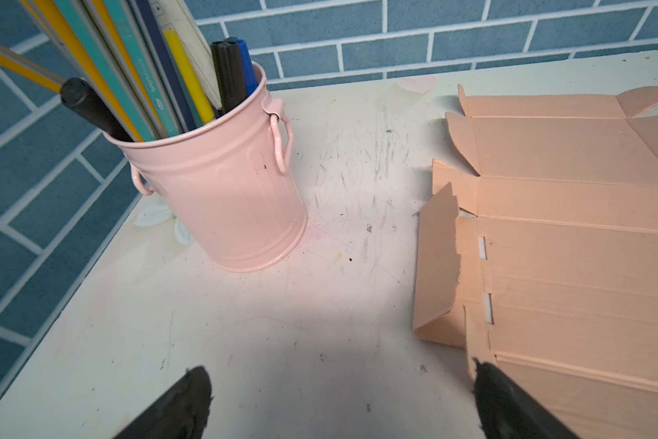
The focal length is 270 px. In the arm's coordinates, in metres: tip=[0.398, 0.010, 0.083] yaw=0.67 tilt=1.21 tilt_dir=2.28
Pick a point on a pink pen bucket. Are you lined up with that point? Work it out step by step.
Pink pen bucket: at (223, 190)
Going straight down, the gripper lands at: (352, 418)
Offset right in the picture ≈ -0.070 m
Offset up in the picture ≈ 0.097 m
Picture right, in the arm's axes = (cos(yaw), sin(yaw)) = (cos(0.67), sin(0.67)) = (0.784, 0.621)
Picture up, in the arm's axes = (-sin(yaw), cos(yaw)) = (-0.621, 0.784)
Move = offset right * picture right + offset up * picture up = -0.070 * (0.784, 0.621) + 0.097 * (-0.621, 0.784) = (-0.115, 0.033) m
Target = tip + move = (0.398, 0.010) + (-0.115, 0.033) = (0.283, 0.043) m
Length of the move = sqrt((-0.115)^2 + 0.033^2) = 0.120 m
Lined up (within 0.02 m)? 0.120 >= 0.02, so no
